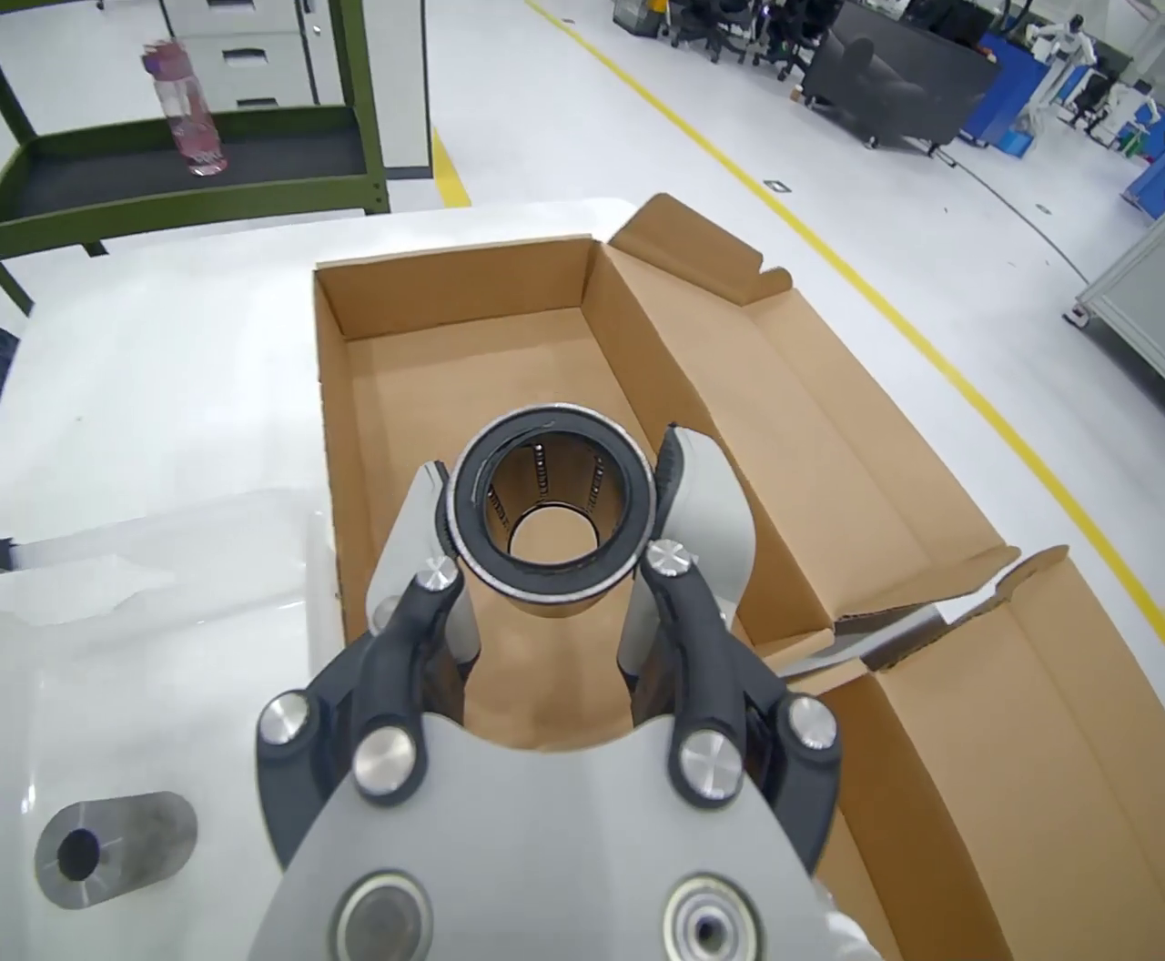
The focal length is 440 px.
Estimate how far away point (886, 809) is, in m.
0.20
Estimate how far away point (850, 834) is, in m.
0.21
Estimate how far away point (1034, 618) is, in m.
0.28
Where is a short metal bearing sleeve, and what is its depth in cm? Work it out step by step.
Location: (556, 583)
Opposite edges: (494, 590), (609, 419)
Apparent size = sqrt((609 - 494)**2 + (590 - 419)**2) = 206 px
Physical size ~ 5.0 cm
Distance = focal length * physical size / apparent size = 440 * 5.0 / 206 = 10.7 cm
